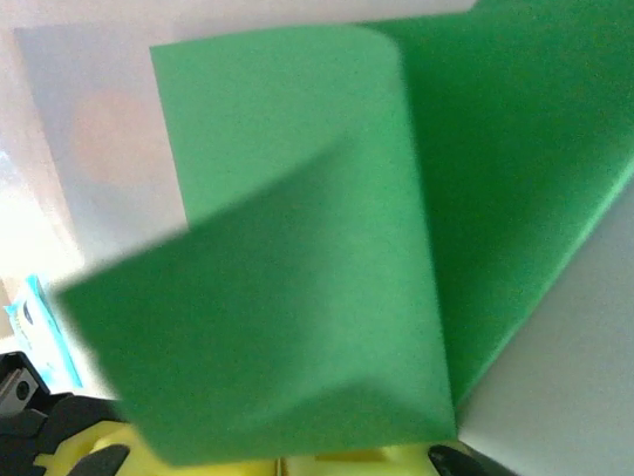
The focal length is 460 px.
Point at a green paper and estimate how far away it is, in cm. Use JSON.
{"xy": [274, 331], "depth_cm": 6.1}
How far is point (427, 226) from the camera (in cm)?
5.6
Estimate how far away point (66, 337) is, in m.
0.338
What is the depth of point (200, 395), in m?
0.063
